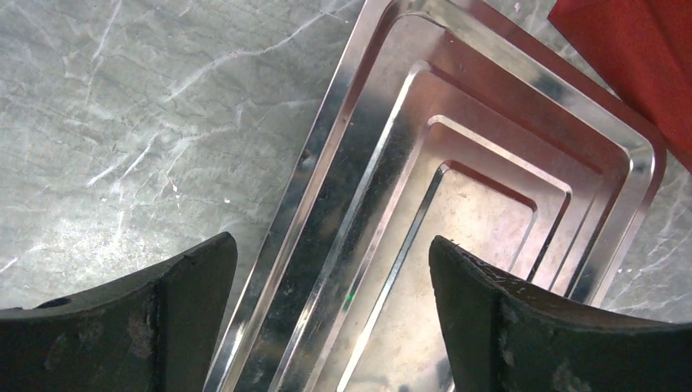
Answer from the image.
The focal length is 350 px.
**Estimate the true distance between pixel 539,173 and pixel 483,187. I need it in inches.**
Roughly 1.8 inches

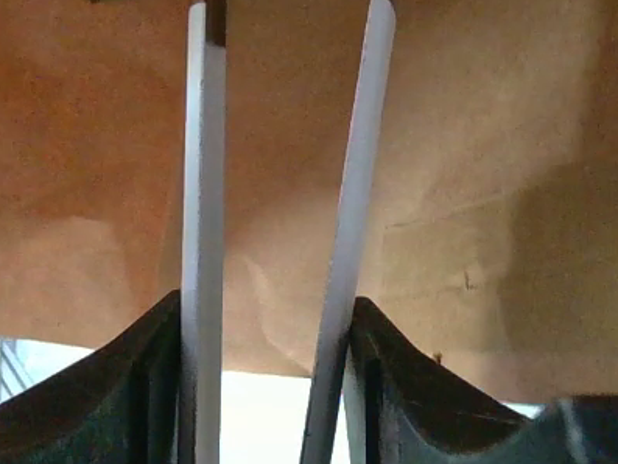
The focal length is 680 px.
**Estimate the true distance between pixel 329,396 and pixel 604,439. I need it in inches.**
Roughly 3.7 inches

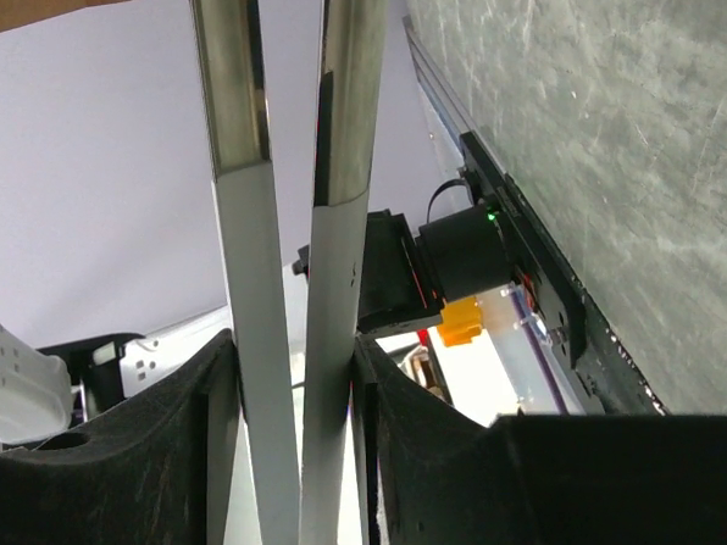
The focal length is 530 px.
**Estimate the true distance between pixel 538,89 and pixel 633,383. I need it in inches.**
Roughly 5.9 inches

